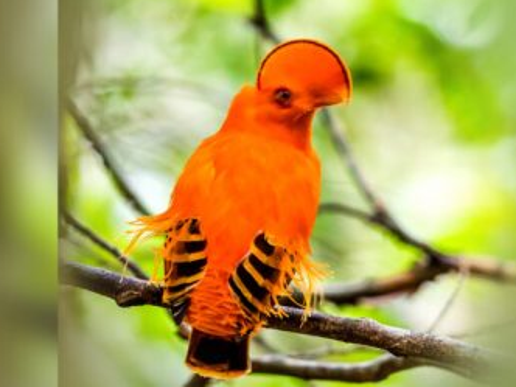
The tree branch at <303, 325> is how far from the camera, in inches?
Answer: It's roughly 38.4 inches from the lens.
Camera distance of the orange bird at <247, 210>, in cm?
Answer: 97.3 centimetres from the camera.
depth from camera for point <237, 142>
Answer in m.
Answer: It's roughly 0.982 metres from the lens.
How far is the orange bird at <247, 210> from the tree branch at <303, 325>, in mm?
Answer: approx 99 millimetres
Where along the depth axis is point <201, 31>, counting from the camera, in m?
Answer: I'd estimate 0.997 metres.
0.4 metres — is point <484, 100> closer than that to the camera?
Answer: No
